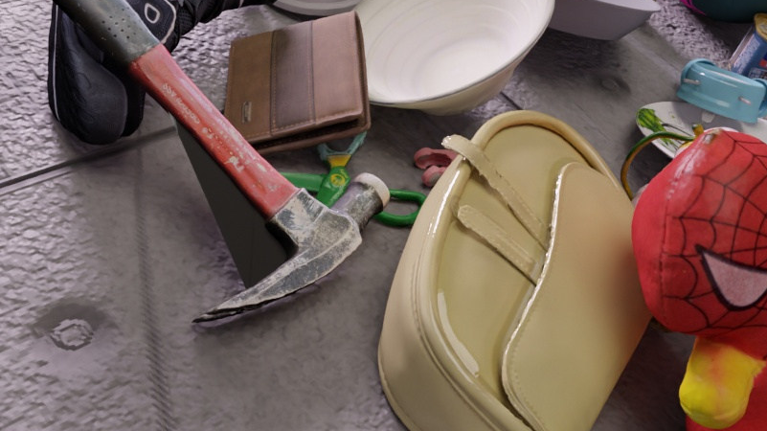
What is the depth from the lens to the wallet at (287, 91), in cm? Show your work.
Opposite edges: (224, 104), (366, 74)
Physical span parallel to the image plane ~ 10.1 cm
Span in pixels = sqrt((366 - 224)**2 + (104 - 74)**2) = 145 px
Focal length ~ 880 px
Distance from the camera = focal length * physical span / span in pixels = 880 * 10.1 / 145 = 61.3 cm
